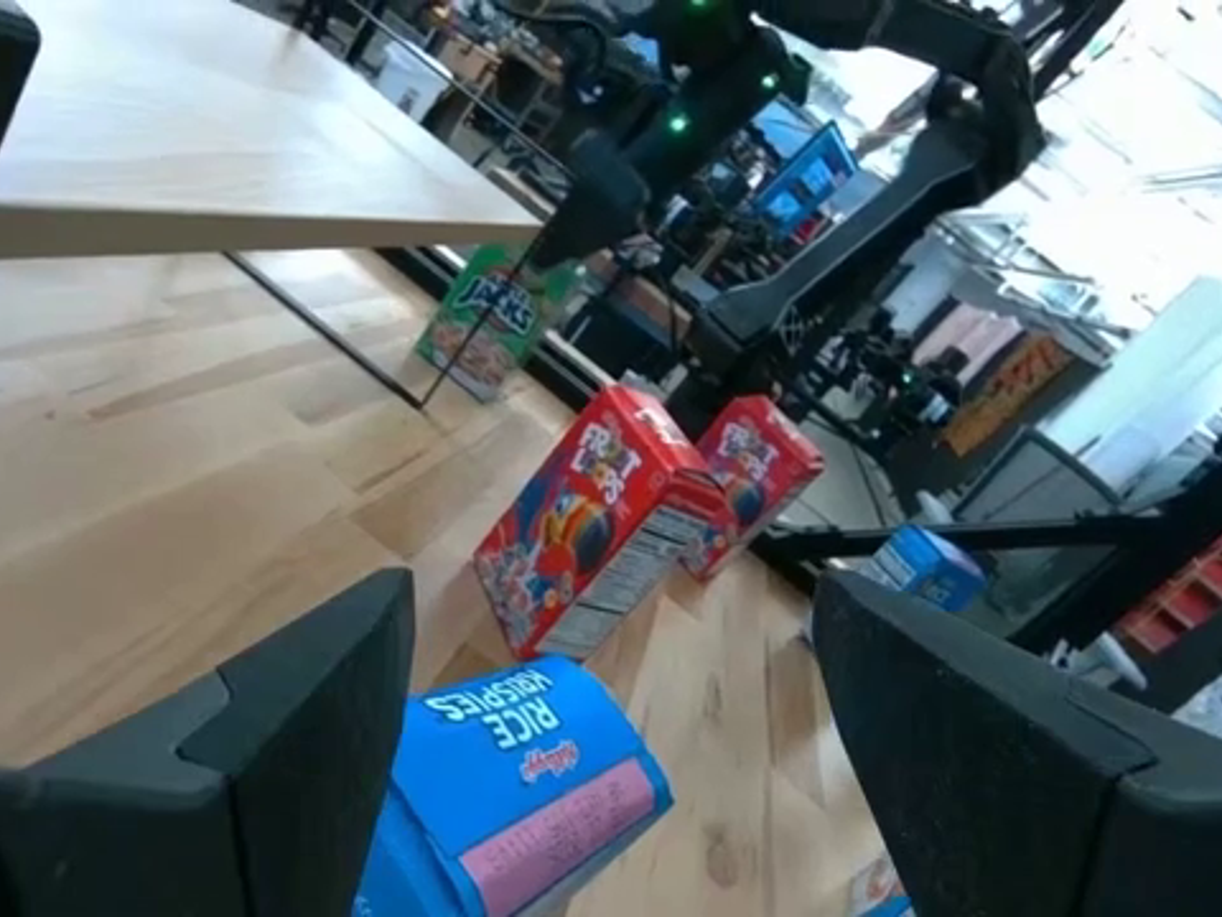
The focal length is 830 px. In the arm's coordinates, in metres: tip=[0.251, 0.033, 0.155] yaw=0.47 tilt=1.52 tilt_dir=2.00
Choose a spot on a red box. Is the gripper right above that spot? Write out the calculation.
Red box: at (614, 508)
Where the gripper would land: (440, 824)
Gap right in the picture ≈ 0.075 m
Gap up in the picture ≈ 0.243 m
Picture right, in the arm's axes = (cos(yaw), sin(yaw)) = (cos(0.47), sin(0.47)) = (0.892, 0.453)
Picture up, in the arm's axes = (-sin(yaw), cos(yaw)) = (-0.453, 0.892)
Move = gap right * picture right + gap up * picture up = 0.075 * (0.892, 0.453) + 0.243 * (-0.453, 0.892) = (-0.043, 0.251) m
New position = tip + move = (0.251, 0.033) + (-0.043, 0.251) = (0.208, 0.284) m
Length of the move = sqrt((-0.043)^2 + 0.251^2) = 0.255 m
Lined up (within 0.02 m)? 0.255 >= 0.02, so no
